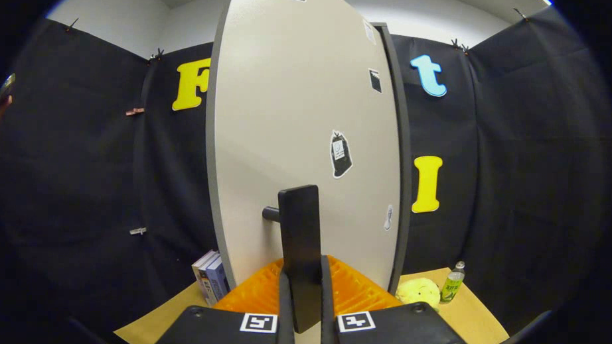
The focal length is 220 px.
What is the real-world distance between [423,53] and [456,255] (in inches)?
46.78

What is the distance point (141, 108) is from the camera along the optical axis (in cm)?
86.1

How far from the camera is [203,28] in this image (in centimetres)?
92.5

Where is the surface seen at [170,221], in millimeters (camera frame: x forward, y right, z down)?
(866, -638, 271)

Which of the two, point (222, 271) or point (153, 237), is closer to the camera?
point (222, 271)

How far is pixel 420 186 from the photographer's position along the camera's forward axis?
866mm

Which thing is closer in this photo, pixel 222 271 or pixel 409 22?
pixel 222 271

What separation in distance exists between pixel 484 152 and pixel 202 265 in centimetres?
125.9

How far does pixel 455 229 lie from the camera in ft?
2.764

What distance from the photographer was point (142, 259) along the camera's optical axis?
31.55 inches

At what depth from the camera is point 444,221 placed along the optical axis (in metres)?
0.854

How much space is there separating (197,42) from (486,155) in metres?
1.681

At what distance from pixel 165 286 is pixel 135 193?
62.1 centimetres

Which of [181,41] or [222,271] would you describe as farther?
[181,41]

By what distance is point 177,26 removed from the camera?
0.940m

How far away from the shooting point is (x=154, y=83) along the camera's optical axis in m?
0.875

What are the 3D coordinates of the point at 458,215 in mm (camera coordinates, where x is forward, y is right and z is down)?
(836, 725, 246)

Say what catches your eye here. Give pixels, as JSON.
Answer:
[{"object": "desk", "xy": [475, 316]}, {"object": "shoe cabinet door", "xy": [289, 117]}, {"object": "door handle", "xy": [299, 236]}]
